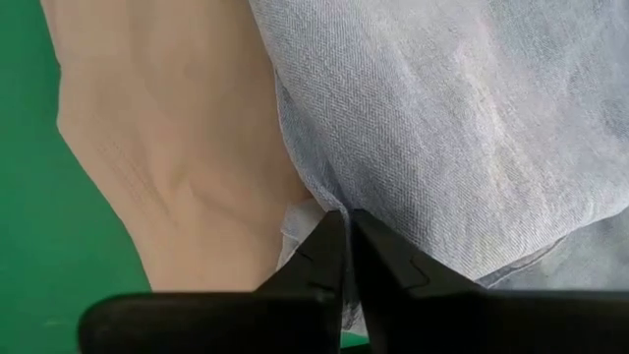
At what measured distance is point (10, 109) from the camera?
157 millimetres

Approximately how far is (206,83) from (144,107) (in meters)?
0.035

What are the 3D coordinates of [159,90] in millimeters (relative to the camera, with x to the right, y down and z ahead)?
(-75, -42, 152)

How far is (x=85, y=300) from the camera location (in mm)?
215

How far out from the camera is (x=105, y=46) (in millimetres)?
146

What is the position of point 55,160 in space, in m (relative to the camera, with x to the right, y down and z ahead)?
(-0.144, -0.009, 0.174)

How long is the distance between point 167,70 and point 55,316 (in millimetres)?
189

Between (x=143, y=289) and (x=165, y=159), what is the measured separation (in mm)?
124

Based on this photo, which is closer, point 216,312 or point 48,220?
point 216,312

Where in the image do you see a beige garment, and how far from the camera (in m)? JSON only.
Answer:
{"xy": [178, 147], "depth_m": 0.159}

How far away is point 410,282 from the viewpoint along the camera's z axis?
61mm

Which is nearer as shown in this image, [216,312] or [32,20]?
[216,312]

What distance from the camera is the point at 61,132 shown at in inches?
6.25

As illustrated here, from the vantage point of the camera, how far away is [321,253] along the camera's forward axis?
0.074 metres

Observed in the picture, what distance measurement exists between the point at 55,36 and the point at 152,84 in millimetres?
46

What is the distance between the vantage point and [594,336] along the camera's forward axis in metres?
0.035

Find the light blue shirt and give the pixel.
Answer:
(329, 201)

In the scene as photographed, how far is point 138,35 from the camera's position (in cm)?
14.3
